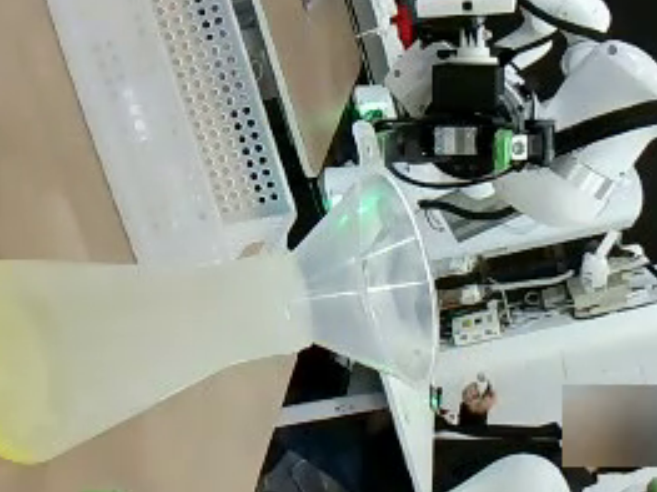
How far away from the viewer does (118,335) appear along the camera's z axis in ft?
1.314

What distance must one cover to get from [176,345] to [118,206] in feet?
0.843

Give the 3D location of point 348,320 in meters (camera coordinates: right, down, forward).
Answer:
(0.009, 0.033, 0.394)

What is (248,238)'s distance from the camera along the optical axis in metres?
0.769

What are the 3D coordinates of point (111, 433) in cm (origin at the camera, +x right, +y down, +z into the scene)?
(-13.6, 11.6, 54.3)

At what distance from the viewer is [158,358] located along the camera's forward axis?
0.402m

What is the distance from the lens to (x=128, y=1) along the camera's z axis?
1.915 feet

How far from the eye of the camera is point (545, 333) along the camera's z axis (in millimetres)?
5007

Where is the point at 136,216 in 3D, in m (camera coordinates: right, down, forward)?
(-0.137, -0.021, 0.632)

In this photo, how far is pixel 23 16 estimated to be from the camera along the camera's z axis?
552 millimetres

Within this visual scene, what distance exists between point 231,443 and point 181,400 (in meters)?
0.097

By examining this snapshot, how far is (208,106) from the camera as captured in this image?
2.544 feet

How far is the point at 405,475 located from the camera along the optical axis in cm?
240.7

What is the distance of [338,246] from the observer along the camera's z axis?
398 millimetres
